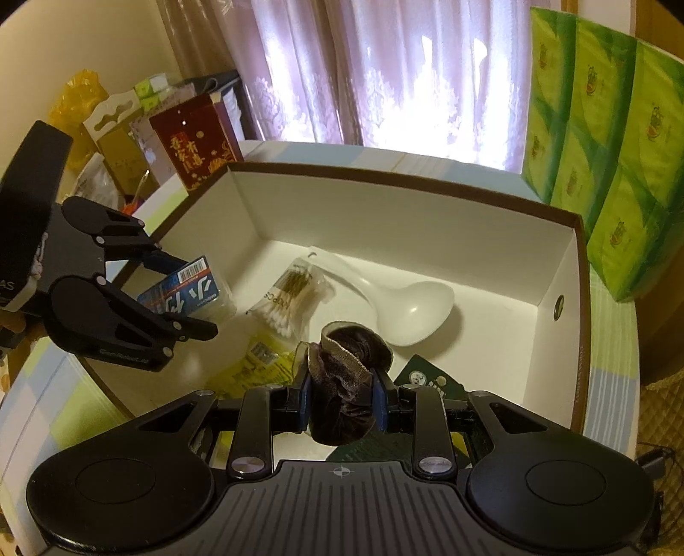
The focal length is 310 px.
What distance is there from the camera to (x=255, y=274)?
360 mm

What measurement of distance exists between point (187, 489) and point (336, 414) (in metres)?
0.082

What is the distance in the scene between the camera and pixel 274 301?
0.299 metres

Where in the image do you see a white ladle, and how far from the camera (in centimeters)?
[402,294], 29.0 centimeters

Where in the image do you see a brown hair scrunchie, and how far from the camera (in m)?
(348, 381), 0.123 m

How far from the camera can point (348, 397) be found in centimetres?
12.2

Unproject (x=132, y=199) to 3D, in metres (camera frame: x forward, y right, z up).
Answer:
(1.030, -0.832, 0.383)

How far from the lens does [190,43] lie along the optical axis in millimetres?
1208

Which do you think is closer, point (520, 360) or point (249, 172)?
point (520, 360)

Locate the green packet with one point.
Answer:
[431,382]

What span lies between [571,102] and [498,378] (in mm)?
302

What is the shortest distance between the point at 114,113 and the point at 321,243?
144.4 centimetres

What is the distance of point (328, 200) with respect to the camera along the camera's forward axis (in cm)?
28.9

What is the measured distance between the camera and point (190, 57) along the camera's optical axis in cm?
128.7

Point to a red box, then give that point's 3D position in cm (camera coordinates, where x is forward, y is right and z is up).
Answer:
[196, 147], at (42.7, -22.9, 23.3)

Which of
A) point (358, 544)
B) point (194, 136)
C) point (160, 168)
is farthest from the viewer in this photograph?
point (160, 168)

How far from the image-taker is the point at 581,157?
0.829 ft

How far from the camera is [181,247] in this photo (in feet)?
0.941

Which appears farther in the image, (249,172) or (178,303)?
(249,172)

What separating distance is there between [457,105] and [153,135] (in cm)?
118.1

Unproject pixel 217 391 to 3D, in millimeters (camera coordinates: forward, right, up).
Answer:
(265, -112, -86)
